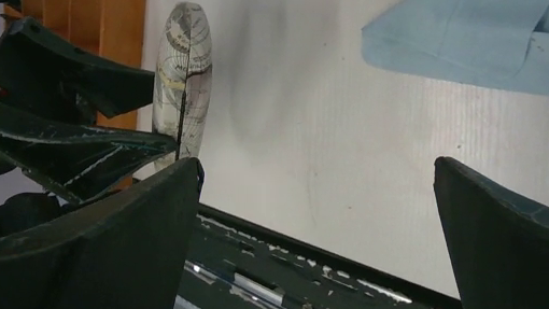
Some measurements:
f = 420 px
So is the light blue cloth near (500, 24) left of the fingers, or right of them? right
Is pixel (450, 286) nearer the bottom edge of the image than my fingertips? yes
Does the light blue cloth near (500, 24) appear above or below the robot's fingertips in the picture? above
